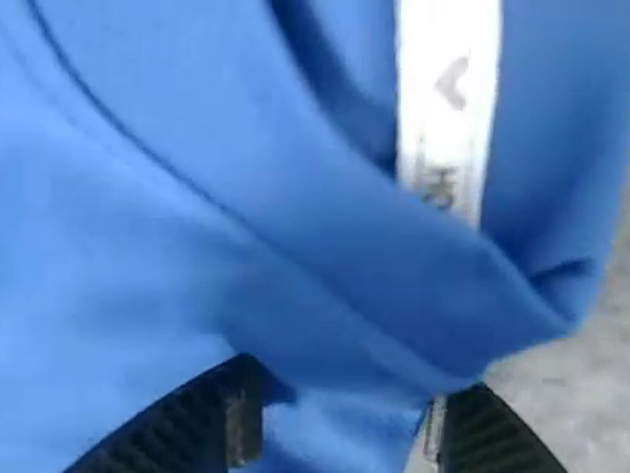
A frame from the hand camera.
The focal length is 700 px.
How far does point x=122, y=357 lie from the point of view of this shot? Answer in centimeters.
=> 12.8 cm.
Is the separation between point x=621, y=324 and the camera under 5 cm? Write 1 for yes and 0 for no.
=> 0
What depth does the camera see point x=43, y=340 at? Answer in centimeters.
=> 12.7 cm.
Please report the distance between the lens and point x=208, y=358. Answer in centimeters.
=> 12.7 cm.
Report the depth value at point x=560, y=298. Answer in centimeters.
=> 10.9 cm.
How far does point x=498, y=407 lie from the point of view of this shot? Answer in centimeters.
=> 11.1 cm.
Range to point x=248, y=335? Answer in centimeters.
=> 12.2 cm.
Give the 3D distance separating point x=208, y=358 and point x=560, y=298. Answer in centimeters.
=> 6.2 cm.
